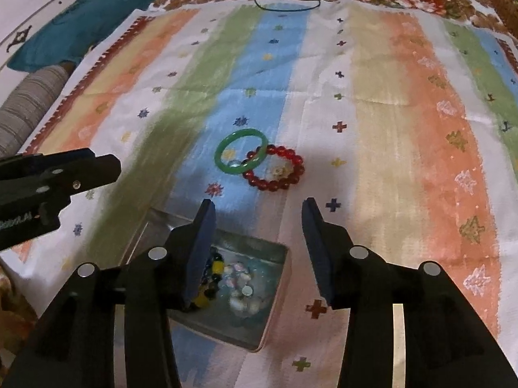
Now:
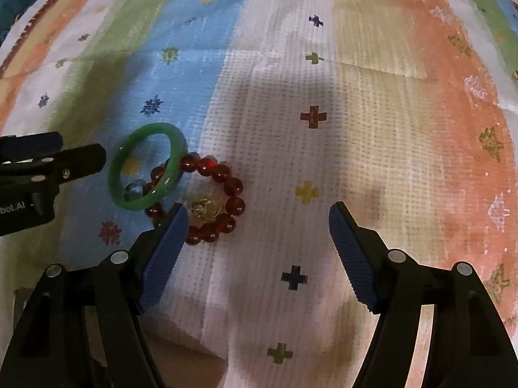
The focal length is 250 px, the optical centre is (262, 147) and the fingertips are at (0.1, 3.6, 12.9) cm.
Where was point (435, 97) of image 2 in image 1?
[414, 114]
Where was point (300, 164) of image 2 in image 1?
[333, 149]
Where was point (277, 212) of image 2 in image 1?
[322, 172]
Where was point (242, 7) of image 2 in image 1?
[294, 65]
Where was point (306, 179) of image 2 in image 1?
[337, 156]
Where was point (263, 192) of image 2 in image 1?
[314, 163]
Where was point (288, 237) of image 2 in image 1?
[329, 185]
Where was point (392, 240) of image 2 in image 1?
[387, 190]
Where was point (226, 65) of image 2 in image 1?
[287, 100]
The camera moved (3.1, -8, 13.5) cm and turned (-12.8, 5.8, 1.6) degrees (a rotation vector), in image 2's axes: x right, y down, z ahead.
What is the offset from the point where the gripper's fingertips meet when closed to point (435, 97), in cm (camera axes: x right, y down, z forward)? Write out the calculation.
Match in image 1: (414, 114)
Lens distortion: noticeable, but triangulation still works here
With the camera's turn undone = (414, 114) rotated by (12.8, -5.8, -1.6) degrees = (387, 54)
Shift in x = 387 - 435 = -48 px
Pixels from centre = 387 - 262 = 125 px
Depth = (focal length · move right - pixels from centre · move ahead) / shift = (250 · 3.1 - 125 · 13.5) / (-48) = (775 - 1687.5) / (-48) = -912.5 / (-48) = 19.0 cm
Right of the camera ≈ 16.3 cm
Down from the camera ≈ -4.7 cm
Offset = (right, down, depth) - fingertips = (16.3, -4.7, 19.0) - (0.1, 3.6, 12.9) = (16.2, -8.3, 6.1) cm
Between the fingers? no
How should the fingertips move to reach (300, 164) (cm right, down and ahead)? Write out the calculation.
Match in image 1: (333, 149)
Lens distortion: small
With the camera's turn undone = (333, 149) rotated by (12.8, -5.8, -1.6) degrees = (307, 91)
Shift in y = 91 - 164 = -73 px
Pixels from centre = 91 - 147 = -56 px
Depth = (focal length · move down - pixels from centre · move ahead) / shift = (250 · (-8) - (-56) · 13.5) / (-73) = (-2000 - (-756)) / (-73) = -1244 / (-73) = 17.0 cm
Right of the camera = (x - centre x) · depth / focal length = (300 - 262) · 17.0 / 250 = 2.6 cm
Down from the camera = (y - centre y) · depth / focal length = (164 - 147) · 17.0 / 250 = 1.2 cm
Offset = (right, down, depth) - fingertips = (2.6, 1.2, 17.0) - (0.1, 3.6, 12.9) = (2.5, -2.4, 4.1) cm
Between the fingers? no
